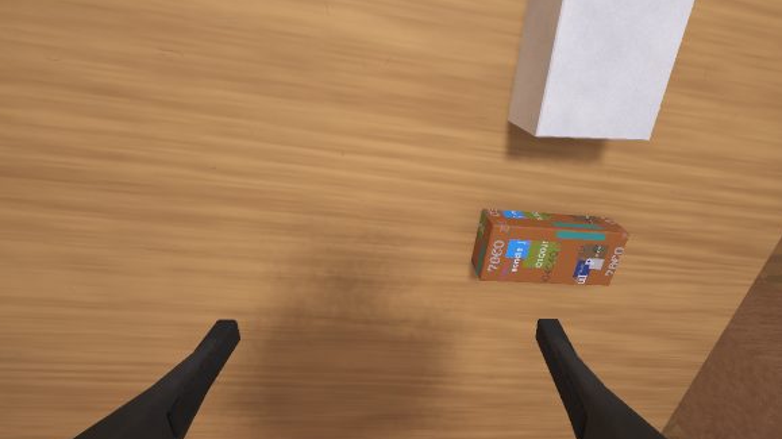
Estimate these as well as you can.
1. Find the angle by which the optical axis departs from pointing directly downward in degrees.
28°
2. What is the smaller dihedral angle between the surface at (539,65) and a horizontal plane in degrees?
90°
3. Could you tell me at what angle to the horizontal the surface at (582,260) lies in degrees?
0°
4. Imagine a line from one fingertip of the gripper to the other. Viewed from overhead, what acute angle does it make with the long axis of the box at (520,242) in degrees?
8°
